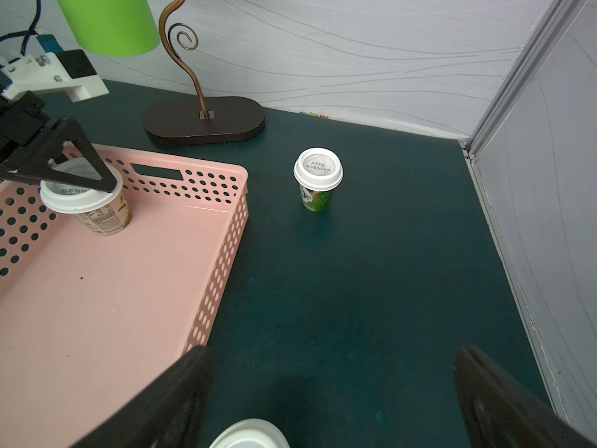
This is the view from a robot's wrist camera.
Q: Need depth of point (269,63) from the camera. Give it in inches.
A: approximately 20.7 inches
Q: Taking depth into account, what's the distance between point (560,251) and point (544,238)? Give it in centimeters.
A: approximately 3.5 centimeters
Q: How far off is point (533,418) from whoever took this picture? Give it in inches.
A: approximately 2.2 inches
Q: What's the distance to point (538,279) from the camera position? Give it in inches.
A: approximately 14.0 inches
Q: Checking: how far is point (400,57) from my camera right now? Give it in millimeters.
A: approximately 463 millimeters
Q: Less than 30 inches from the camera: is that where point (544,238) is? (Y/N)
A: Y
